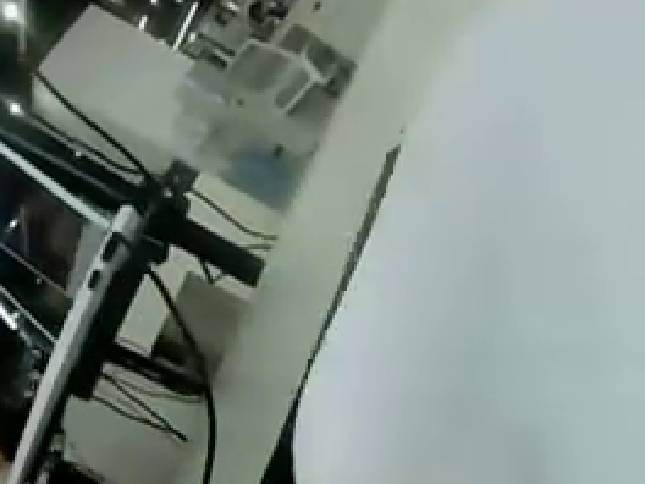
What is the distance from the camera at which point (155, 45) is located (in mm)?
4234

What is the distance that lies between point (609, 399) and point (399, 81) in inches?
14.41

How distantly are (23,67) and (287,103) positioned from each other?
253.5 centimetres

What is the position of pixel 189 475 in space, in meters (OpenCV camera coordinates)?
(-0.104, 0.183, 0.368)

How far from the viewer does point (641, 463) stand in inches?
3.72

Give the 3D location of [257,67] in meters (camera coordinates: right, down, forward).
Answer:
(-0.393, -1.103, 3.103)

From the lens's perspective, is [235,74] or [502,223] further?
[235,74]

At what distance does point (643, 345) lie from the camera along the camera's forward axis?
0.113 m

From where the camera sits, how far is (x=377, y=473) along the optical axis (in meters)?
0.181

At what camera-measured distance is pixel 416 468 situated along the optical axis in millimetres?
165

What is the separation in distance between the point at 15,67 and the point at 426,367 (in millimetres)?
4685

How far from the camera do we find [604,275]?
5.46 inches

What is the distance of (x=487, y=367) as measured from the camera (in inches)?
6.45

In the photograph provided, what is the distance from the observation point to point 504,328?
0.167 m

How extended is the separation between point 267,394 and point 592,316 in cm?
22.8

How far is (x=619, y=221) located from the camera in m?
0.143

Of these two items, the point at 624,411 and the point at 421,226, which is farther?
the point at 421,226

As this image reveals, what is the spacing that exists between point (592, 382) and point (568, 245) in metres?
0.054

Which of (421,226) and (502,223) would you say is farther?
(421,226)

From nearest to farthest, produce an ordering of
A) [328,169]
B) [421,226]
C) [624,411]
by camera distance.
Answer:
[624,411] → [421,226] → [328,169]

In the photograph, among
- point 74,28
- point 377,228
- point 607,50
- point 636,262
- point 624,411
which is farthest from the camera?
point 74,28

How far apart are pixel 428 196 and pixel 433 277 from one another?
0.062 m

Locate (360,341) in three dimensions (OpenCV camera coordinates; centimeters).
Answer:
(1.9, 4.9, 25.6)
